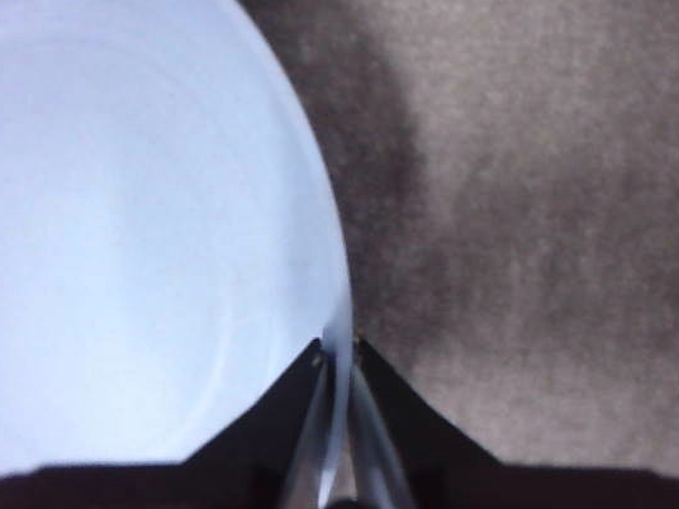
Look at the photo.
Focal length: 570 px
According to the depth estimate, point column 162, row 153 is 15.0 cm from the camera.
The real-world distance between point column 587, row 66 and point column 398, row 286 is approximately 6.3 cm.
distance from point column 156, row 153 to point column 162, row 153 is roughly 0.2 cm
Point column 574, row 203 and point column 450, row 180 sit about 2.7 cm from each other.
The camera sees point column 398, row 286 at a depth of 13.8 cm.
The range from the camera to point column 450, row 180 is 13.1 cm.
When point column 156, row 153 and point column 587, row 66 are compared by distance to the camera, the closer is point column 587, row 66.
